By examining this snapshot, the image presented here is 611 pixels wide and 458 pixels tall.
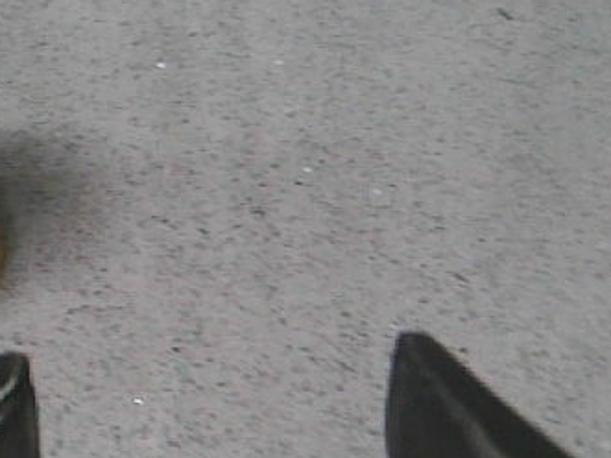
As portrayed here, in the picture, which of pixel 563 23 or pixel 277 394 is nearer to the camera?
pixel 277 394

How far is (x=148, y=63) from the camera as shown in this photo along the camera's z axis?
17.50 inches

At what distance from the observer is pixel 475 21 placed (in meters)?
0.477

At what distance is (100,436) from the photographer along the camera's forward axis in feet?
1.051

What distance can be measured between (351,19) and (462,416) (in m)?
0.401

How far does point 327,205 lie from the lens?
39.3cm

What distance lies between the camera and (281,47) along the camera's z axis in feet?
1.501

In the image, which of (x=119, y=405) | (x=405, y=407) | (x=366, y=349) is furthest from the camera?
(x=366, y=349)

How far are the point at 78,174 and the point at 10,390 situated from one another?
0.309m

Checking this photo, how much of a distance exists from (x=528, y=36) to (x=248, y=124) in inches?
6.13

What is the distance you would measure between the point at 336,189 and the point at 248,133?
5.1 cm

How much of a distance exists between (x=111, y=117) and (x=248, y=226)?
0.300 ft

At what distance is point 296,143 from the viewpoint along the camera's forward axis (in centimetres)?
41.5

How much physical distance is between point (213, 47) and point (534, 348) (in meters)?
0.213

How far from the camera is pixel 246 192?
0.395m

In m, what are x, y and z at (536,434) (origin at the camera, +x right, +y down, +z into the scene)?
(0.022, 0.020, 0.092)

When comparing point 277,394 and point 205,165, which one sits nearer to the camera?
point 277,394

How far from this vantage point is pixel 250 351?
0.346 m

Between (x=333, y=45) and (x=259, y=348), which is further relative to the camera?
(x=333, y=45)

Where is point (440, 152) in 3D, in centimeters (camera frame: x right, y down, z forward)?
(6.0, -3.5, 41.7)

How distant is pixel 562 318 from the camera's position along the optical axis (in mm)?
365

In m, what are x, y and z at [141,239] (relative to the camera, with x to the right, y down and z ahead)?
(-0.068, 0.004, 0.375)

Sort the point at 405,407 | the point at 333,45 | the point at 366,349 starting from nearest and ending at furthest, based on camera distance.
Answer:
the point at 405,407
the point at 366,349
the point at 333,45
